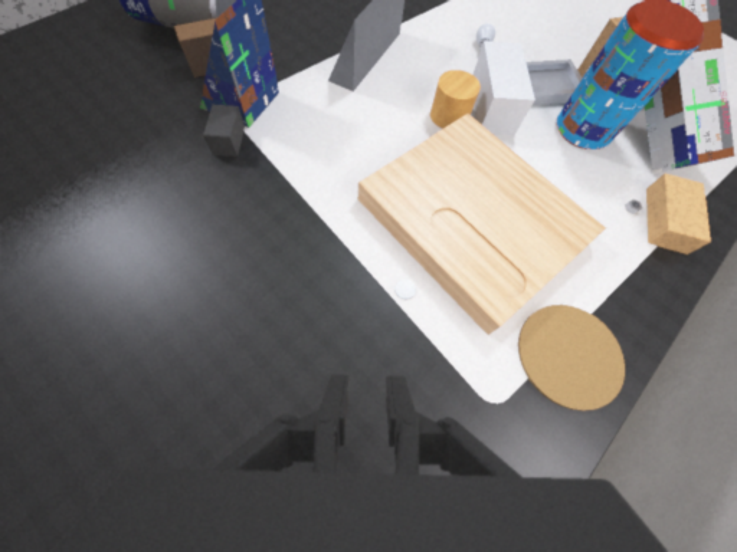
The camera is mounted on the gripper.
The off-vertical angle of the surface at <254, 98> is 0 degrees.
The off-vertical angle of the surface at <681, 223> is 90 degrees.
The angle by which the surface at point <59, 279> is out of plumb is 90 degrees.
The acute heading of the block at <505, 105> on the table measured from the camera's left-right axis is 89 degrees.
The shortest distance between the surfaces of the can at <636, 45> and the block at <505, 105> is 4.9 cm.
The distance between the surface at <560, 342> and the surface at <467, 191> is 15.7 cm.
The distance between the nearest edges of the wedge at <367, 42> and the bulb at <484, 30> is 9.7 cm.
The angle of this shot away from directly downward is 24 degrees.
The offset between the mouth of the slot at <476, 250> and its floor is 0.3 cm.
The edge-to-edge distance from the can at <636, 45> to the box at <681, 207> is 6.2 cm.
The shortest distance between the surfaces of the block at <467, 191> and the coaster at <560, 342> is 1.2 cm.
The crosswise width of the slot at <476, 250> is 3.1 cm.
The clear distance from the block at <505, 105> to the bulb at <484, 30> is 4.2 cm.
